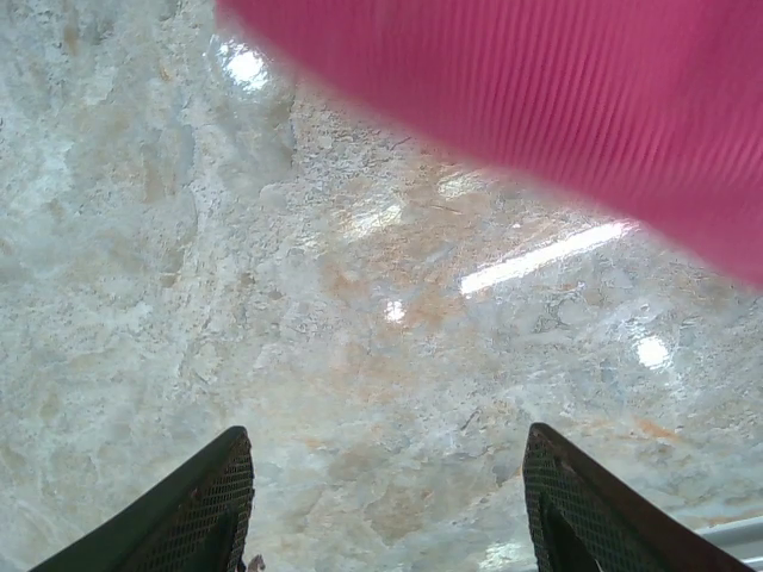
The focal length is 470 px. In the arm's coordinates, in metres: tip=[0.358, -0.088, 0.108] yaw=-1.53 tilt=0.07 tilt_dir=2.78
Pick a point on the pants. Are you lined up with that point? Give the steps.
Pants: at (537, 107)
Going straight down, the gripper lands at: (393, 241)
Gap right in the picture ≈ 0.046 m
Gap up in the picture ≈ 0.051 m
Picture right, in the arm's axes = (cos(yaw), sin(yaw)) = (cos(-1.53), sin(-1.53)) = (0.041, -0.999)
Picture up, in the arm's axes = (-sin(yaw), cos(yaw)) = (0.999, 0.041)
Move = gap right * picture right + gap up * picture up = 0.046 * (0.041, -0.999) + 0.051 * (0.999, 0.041) = (0.053, -0.044) m
Target = tip + move = (0.358, -0.088) + (0.053, -0.044) = (0.411, -0.132) m
Distance to move = sqrt(0.053^2 + (-0.044)^2) = 0.069 m
Lined up (within 0.02 m)? 0.069 >= 0.02, so no
